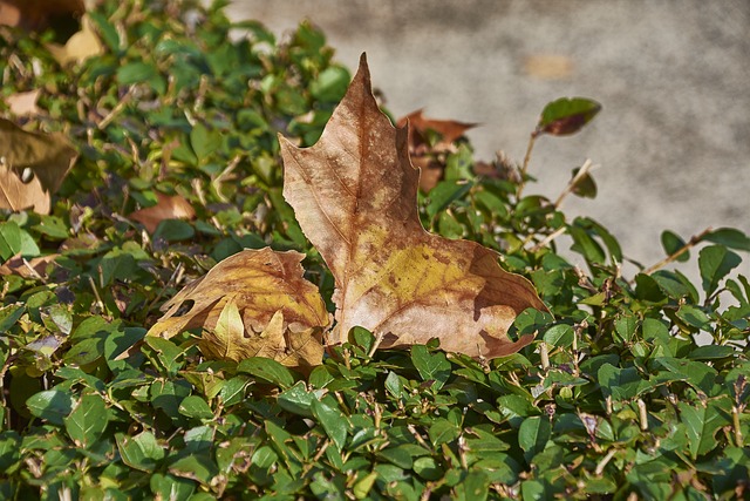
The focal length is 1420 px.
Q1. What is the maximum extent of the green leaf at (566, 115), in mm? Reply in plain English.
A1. End to end, the green leaf at (566, 115) spans about 34 mm.

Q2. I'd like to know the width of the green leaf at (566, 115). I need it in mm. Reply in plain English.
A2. In reality, the green leaf at (566, 115) is 19 mm wide.

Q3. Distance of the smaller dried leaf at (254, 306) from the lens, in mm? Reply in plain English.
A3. Relative to the camera, the smaller dried leaf at (254, 306) sits at a depth of 568 mm.

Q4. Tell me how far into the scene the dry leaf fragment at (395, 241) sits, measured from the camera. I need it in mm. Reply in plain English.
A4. The dry leaf fragment at (395, 241) is at a depth of 569 mm.

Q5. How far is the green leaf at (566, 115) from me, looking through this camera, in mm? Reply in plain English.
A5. The z-distance from the camera to the green leaf at (566, 115) is 726 mm.

